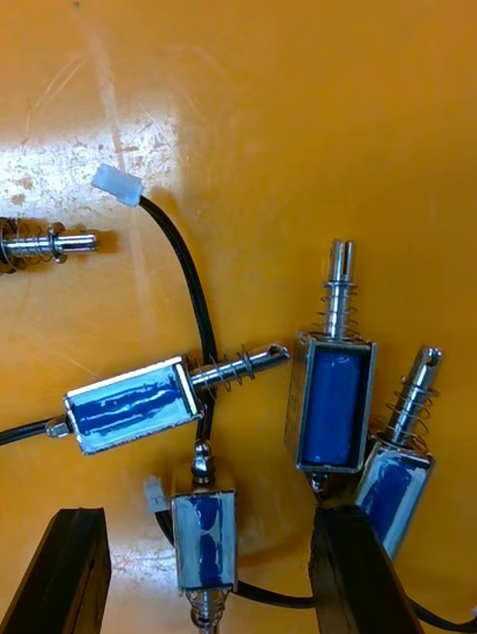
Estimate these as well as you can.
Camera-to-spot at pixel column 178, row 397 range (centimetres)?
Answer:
10.9cm.
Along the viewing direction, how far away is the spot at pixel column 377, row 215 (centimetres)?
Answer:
11.0cm.
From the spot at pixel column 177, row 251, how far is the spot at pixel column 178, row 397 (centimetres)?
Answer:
3.5cm.
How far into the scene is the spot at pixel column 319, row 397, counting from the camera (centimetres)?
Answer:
10.4cm.
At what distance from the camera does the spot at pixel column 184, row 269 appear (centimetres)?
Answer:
11.1cm.
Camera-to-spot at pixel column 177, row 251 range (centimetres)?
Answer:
11.0cm.
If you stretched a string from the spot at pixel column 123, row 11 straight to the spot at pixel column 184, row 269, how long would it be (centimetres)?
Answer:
6.1cm.
